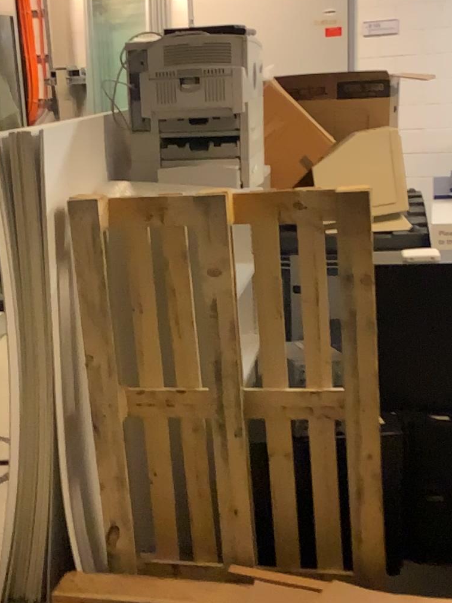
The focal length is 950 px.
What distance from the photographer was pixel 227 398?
271cm

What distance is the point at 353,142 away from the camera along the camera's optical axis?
391cm

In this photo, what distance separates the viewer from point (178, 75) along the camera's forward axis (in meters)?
2.93

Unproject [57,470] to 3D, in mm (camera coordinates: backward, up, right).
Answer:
(-2767, -496, -497)

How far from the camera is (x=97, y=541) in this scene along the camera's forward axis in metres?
2.77

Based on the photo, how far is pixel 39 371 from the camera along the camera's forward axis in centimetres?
268

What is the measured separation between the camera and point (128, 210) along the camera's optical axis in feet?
8.64

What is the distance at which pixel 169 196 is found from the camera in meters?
2.64

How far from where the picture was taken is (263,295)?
8.31 feet

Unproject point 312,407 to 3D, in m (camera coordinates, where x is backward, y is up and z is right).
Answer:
(-2.63, -0.29, 0.24)

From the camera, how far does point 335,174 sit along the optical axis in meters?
3.88

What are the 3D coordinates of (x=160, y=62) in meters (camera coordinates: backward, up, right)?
(-2.95, 0.74, -0.20)

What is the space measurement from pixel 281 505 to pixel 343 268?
72cm
